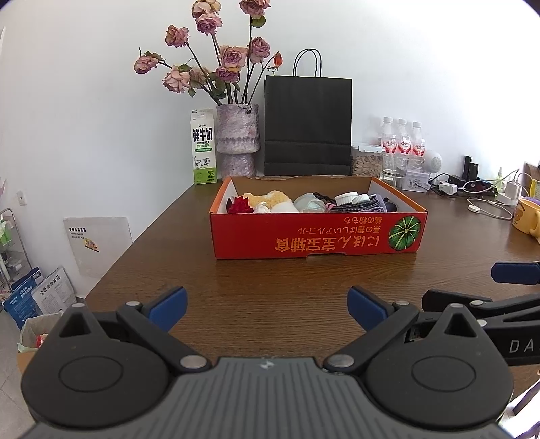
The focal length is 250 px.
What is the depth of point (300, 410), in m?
0.04
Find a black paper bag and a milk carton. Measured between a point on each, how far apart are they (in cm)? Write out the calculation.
Black paper bag: at (307, 126), depth: about 67.7 cm
Milk carton: at (203, 152), depth: about 72.5 cm
Offset in the image plane: about 31.4 cm
Depth offset = 72.5 - 67.7 = 4.8 cm
Straight-line distance = sqrt(offset in the image plane^2 + depth offset^2) = sqrt(31.4^2 + 4.8^2) = 31.8 cm
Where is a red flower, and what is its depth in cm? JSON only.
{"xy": [239, 204], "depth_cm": 38.8}
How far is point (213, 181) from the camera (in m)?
0.77
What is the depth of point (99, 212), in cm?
92.0
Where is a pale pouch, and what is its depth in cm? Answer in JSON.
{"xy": [309, 204], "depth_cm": 41.2}
